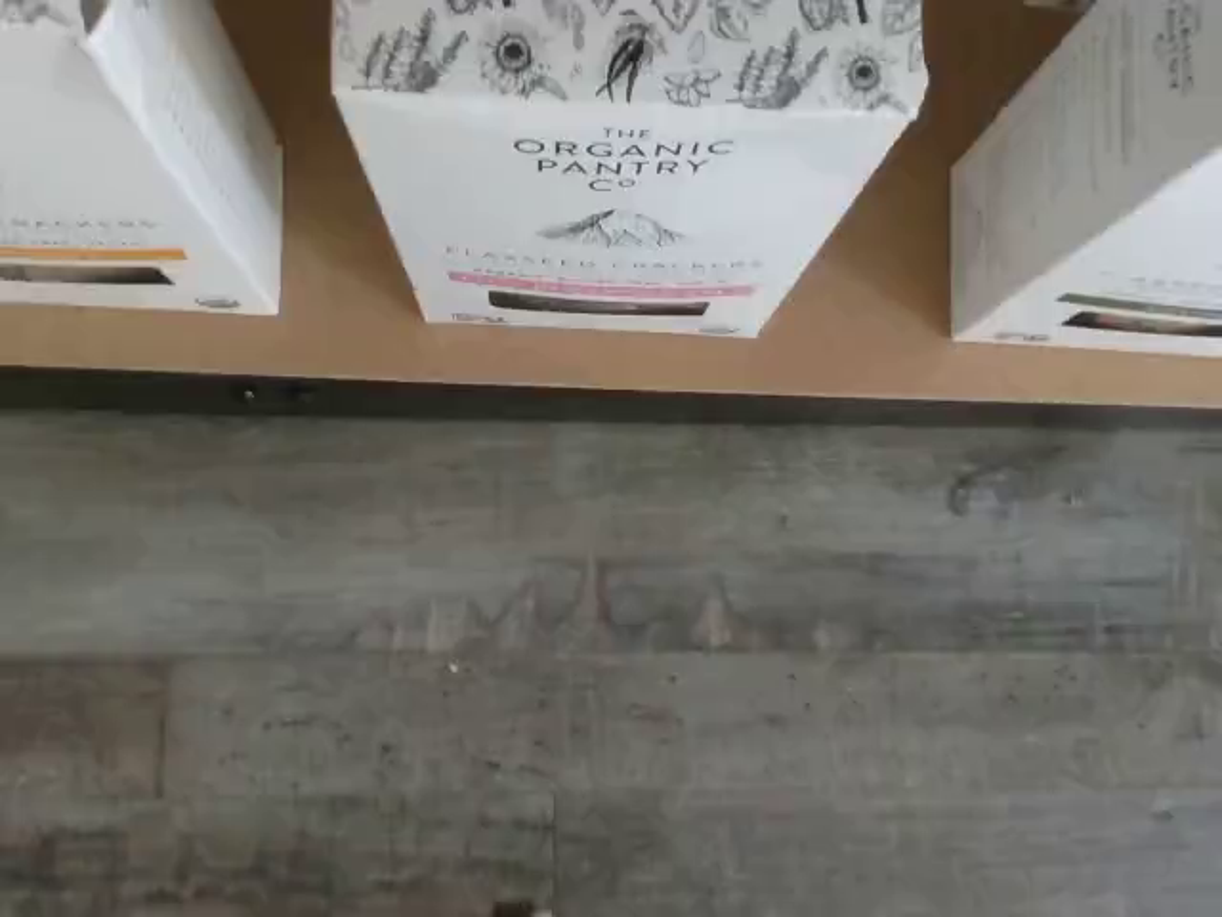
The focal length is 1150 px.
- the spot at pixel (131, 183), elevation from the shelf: 113 mm
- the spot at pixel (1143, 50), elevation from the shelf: 146 mm
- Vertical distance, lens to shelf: 405 mm
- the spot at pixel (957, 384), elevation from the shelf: 0 mm
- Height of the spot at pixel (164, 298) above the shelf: 18 mm
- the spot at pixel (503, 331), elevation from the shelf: 0 mm
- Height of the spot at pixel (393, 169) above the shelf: 142 mm
